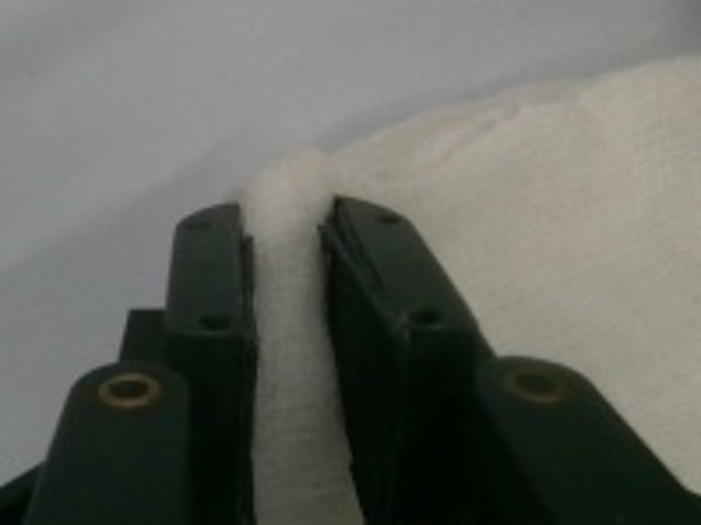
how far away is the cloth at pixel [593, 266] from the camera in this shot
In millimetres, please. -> It's roughly 106 mm from the lens.
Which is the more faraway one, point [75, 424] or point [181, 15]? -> Point [181, 15] is the more distant one.
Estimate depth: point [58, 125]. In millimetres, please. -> 117 mm or so.
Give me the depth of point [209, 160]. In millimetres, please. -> Approximately 123 mm.
